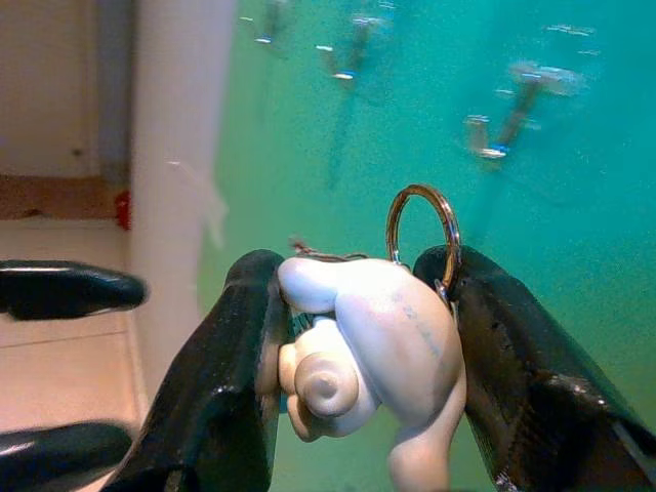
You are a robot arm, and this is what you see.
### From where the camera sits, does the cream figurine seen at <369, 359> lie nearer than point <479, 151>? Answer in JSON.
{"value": true}

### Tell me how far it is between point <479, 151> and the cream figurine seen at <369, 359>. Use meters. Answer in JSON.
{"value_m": 0.088}

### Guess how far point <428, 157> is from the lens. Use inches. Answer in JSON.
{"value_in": 6.0}

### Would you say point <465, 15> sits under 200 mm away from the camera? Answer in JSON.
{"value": true}

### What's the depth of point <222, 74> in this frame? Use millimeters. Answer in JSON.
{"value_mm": 371}

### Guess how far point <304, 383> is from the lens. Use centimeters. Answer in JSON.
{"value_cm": 7.3}

